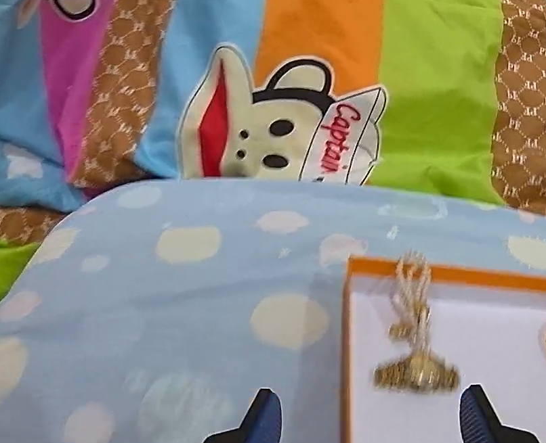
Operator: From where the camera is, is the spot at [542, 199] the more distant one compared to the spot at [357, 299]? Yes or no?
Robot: yes
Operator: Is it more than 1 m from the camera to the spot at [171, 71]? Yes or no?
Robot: no
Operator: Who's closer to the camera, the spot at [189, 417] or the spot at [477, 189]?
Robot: spot at [189, 417]
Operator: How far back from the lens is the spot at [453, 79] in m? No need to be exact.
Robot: 0.41
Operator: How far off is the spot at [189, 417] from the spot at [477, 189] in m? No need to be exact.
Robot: 0.35
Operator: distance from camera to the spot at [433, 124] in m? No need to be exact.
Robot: 0.42
